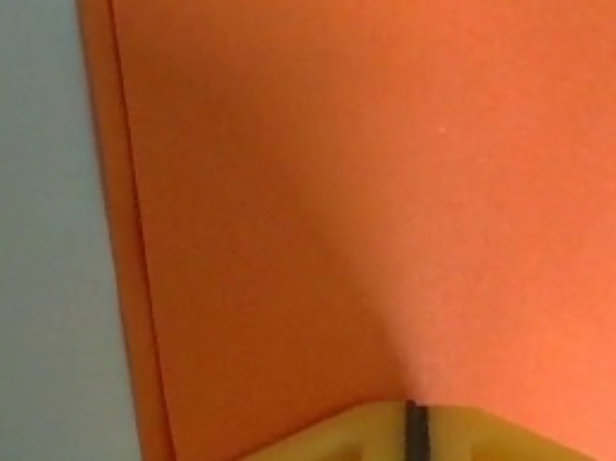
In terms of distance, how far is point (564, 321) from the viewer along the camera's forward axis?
105 millimetres

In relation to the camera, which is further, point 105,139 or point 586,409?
point 586,409

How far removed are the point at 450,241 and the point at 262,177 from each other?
0.025m

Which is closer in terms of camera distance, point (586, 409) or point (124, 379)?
point (124, 379)

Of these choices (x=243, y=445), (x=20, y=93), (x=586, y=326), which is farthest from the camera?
(x=586, y=326)

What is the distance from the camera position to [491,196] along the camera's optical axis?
0.310 feet

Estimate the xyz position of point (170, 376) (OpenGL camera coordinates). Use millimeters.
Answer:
(-11, -11, -77)

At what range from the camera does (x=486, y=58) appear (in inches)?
3.49

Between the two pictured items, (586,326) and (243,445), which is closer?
(243,445)

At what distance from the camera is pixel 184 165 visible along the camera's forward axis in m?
0.072

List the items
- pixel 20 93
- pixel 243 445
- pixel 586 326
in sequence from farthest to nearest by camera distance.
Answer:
pixel 586 326
pixel 243 445
pixel 20 93

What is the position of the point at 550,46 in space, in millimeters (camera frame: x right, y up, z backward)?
(24, 19, -92)

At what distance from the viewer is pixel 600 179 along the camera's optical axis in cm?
10.1

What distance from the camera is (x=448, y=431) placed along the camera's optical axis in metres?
0.086

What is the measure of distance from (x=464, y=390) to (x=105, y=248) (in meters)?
0.046

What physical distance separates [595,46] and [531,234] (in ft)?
0.069

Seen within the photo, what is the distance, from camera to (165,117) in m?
0.070

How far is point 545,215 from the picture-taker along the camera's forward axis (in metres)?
0.099

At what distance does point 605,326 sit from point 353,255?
0.128 feet

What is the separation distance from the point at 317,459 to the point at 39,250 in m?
0.031

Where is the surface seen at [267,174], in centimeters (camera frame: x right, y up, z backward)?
(-0.3, 0.5, -7.7)

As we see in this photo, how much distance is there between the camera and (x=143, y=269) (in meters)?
0.073
